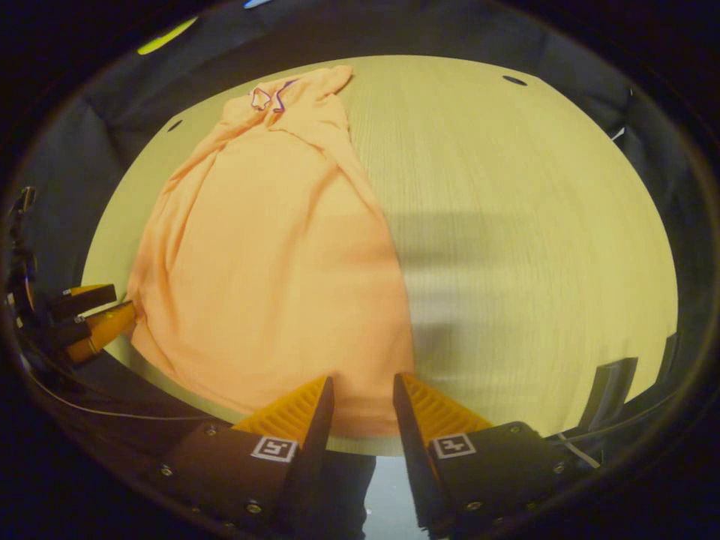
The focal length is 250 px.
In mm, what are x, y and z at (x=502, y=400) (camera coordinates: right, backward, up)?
(99, -121, -102)

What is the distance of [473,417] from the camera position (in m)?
0.08

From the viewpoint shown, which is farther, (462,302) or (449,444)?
(462,302)

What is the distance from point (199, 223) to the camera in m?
0.21

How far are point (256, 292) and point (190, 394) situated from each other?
0.15m

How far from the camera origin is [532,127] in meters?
0.18

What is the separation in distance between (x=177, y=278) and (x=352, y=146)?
23.1 centimetres

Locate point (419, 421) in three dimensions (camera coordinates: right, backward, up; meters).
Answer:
(0.027, -0.084, -0.076)

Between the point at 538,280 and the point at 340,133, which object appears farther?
the point at 340,133

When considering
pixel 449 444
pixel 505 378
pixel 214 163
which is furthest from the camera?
pixel 214 163

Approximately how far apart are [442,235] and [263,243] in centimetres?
14.0

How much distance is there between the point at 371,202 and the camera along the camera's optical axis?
171 millimetres

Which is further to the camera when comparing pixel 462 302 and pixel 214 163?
pixel 214 163

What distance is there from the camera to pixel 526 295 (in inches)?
5.48

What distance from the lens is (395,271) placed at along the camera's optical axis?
0.523 feet

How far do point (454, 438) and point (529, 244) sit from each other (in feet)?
0.52

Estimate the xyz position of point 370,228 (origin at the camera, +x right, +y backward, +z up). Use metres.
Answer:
(0.007, -0.169, 0.034)

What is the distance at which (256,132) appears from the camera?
251 mm

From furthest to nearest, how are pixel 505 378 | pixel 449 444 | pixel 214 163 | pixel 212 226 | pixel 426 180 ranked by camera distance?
pixel 214 163 → pixel 212 226 → pixel 426 180 → pixel 505 378 → pixel 449 444

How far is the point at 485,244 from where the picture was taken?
0.511 ft

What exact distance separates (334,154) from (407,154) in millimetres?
66

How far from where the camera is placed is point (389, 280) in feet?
0.52

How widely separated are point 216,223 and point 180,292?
0.278 ft
